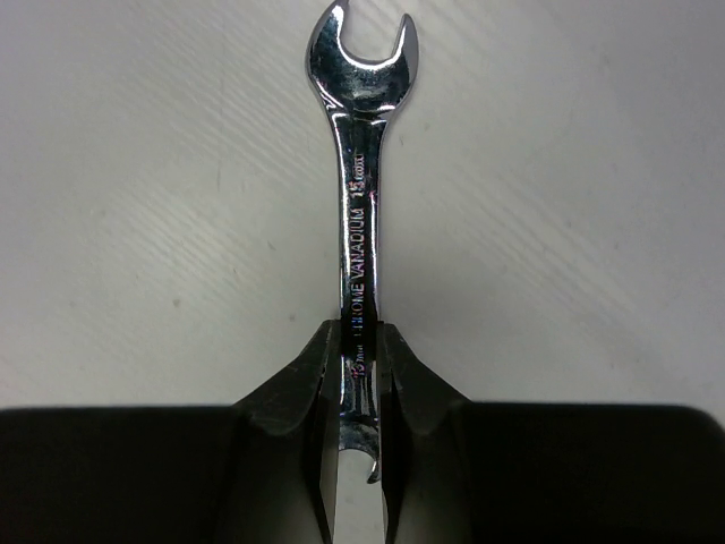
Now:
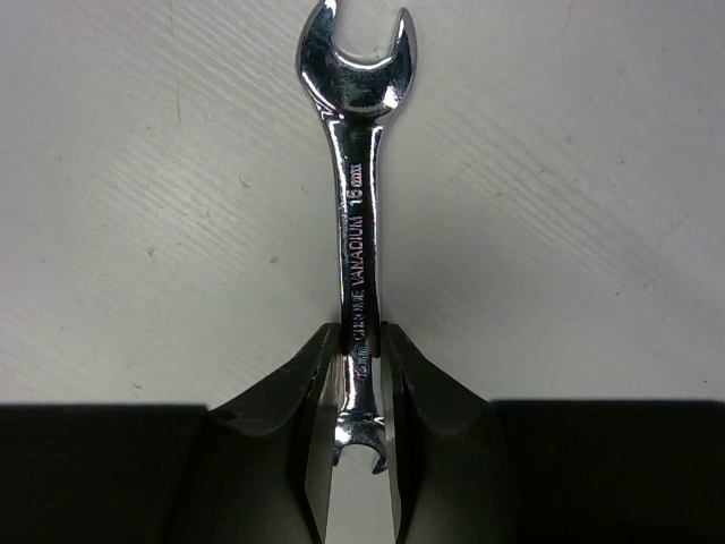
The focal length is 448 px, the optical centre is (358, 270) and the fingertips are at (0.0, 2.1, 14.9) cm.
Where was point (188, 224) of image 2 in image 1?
[215, 280]
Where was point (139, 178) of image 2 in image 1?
[175, 235]
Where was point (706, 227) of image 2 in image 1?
[692, 308]
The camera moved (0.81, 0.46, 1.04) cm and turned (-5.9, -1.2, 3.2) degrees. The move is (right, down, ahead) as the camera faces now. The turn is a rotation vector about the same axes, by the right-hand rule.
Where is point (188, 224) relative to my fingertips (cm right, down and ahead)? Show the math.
Same point in image 1: (215, 280)
Lens distortion: small
Corrected for the turn = (215, 280) rotated by (5.9, 1.2, -3.2) degrees = (224, 242)
Shift in x = 224 - 188 = 36 px
Pixels from centre = 224 - 358 = -134 px
Depth = (focal length × move right - pixels from centre × move ahead) / shift = (448 × 0.81 - (-134) × 1.04) / 36 = (362.88 - (-139.36)) / 36 = 502.24 / 36 = 14.0 cm
Right of the camera = (x - centre x) × depth / focal length = (188 - 358) × 14.0 / 448 = -5.3 cm
Down from the camera = (y - centre y) × depth / focal length = (224 - 270) × 14.0 / 448 = -1.4 cm
Offset = (right, down, depth) - fingertips = (-5.3, -1.4, 14.0) - (0.0, 2.1, 14.9) = (-5.3, -3.5, -0.9) cm
Between the fingers? no
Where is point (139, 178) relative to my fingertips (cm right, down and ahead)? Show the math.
Same point in image 1: (175, 235)
Lens distortion: small
Corrected for the turn = (175, 235) rotated by (5.9, 1.2, -3.2) degrees = (181, 199)
Shift in x = 181 - 139 = 42 px
Pixels from centre = 181 - 358 = -177 px
Depth = (focal length × move right - pixels from centre × move ahead) / shift = (448 × 0.81 - (-177) × 1.04) / 42 = (362.88 - (-184.08)) / 42 = 546.96 / 42 = 13.0 cm
Right of the camera = (x - centre x) × depth / focal length = (139 - 358) × 13.0 / 448 = -6.4 cm
Down from the camera = (y - centre y) × depth / focal length = (178 - 270) × 13.0 / 448 = -2.7 cm
Offset = (right, down, depth) - fingertips = (-6.4, -2.7, 13.0) - (0.0, 2.1, 14.9) = (-6.4, -4.8, -1.9) cm
Between the fingers? no
